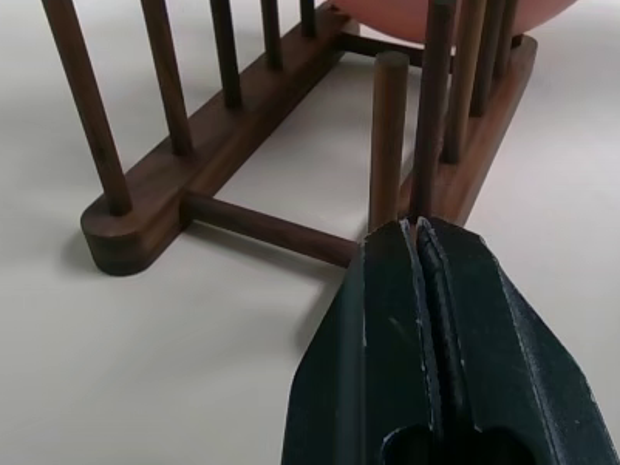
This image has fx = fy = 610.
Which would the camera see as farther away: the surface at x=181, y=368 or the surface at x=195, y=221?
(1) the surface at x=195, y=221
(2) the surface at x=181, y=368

1

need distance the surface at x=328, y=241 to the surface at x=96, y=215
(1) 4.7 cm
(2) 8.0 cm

2

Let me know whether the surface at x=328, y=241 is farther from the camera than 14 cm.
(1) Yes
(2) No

1

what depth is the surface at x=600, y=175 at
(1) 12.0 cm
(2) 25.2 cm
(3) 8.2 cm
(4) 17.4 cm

2

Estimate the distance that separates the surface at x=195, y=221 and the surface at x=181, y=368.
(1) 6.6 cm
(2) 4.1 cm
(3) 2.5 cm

1

